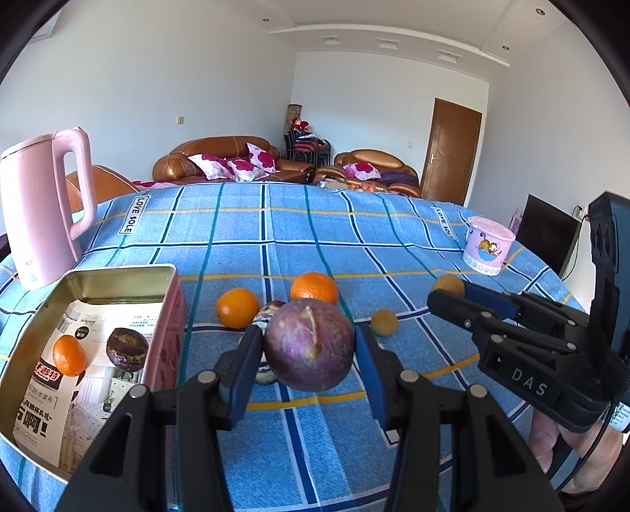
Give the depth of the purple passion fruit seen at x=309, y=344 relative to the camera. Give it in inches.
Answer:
3.9 inches
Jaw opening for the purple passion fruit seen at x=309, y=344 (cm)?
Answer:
4.3 centimetres
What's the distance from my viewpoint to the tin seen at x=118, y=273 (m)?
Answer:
0.186 metres
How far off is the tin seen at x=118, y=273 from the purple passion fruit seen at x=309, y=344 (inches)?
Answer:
8.3 inches
